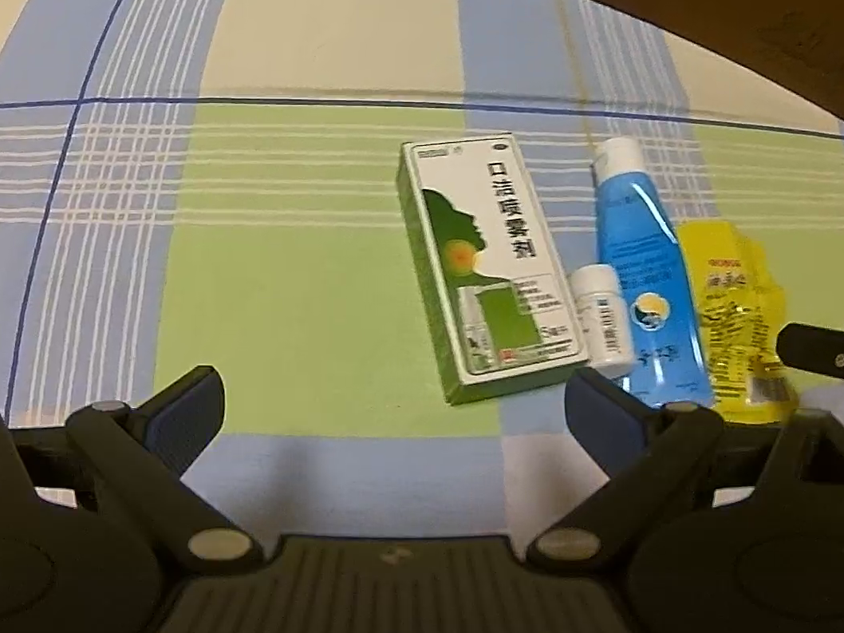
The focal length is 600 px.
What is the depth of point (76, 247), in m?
0.263
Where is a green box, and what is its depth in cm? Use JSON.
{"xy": [489, 267], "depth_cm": 24.4}
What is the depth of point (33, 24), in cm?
32.4
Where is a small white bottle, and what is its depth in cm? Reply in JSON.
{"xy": [601, 315], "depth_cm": 24.3}
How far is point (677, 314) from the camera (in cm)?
25.3
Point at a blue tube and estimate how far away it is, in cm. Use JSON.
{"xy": [640, 275], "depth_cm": 26.9}
